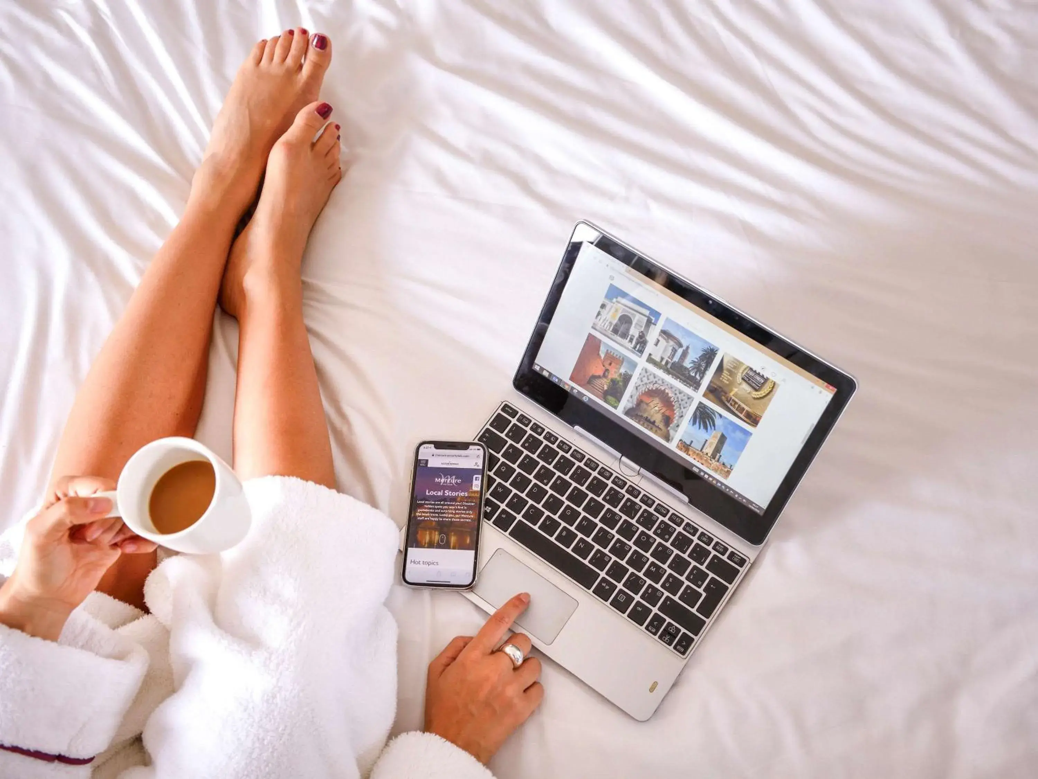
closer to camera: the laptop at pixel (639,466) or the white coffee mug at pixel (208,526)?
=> the white coffee mug
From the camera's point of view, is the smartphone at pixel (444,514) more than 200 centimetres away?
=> no
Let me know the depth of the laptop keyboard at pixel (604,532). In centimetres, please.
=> 99.4 centimetres
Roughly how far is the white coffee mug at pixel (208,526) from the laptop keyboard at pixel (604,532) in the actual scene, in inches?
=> 14.4 inches
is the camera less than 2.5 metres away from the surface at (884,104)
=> yes
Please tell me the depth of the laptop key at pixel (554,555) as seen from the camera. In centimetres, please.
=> 98.8 centimetres
